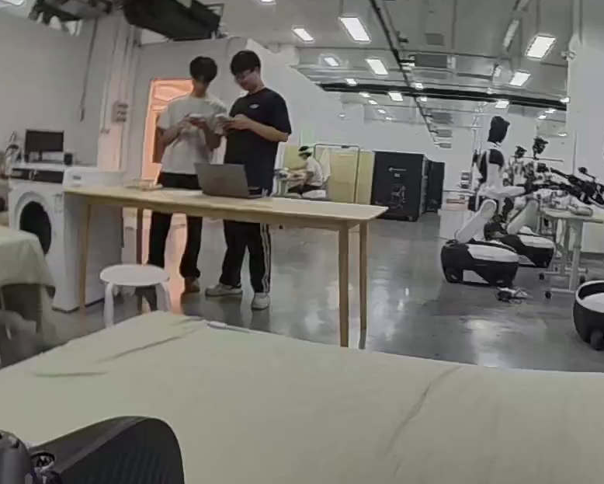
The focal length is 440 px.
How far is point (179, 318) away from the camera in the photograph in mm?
1350

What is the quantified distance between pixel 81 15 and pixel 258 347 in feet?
25.559

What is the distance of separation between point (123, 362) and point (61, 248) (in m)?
1.779

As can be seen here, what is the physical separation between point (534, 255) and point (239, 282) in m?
3.092

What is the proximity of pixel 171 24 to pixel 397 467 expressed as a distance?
7.488m

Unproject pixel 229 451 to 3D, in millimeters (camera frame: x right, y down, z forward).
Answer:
(-140, 350, 705)

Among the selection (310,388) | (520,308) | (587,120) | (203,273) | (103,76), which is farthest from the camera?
(103,76)

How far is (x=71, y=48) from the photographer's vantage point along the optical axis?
6.890 m

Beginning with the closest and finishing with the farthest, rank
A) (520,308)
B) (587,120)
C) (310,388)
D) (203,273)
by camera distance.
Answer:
(310,388), (520,308), (203,273), (587,120)

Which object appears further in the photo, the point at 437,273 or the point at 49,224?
the point at 437,273

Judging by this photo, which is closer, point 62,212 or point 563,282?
point 62,212

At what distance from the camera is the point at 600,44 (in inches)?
180.92

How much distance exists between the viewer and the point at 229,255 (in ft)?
10.572

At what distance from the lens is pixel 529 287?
360.8cm

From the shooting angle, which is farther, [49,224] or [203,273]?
[203,273]

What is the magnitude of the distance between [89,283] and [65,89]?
19.569 ft

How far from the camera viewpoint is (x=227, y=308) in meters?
3.068

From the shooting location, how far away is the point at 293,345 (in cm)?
119.9

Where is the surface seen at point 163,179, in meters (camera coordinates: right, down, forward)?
(-0.990, -0.412, 3.055)

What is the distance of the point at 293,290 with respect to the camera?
357.1 cm

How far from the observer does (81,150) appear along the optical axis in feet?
23.727

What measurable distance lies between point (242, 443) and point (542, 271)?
4340 millimetres

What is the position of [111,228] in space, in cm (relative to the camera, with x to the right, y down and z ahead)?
(-127.8, -7.1, 282.8)
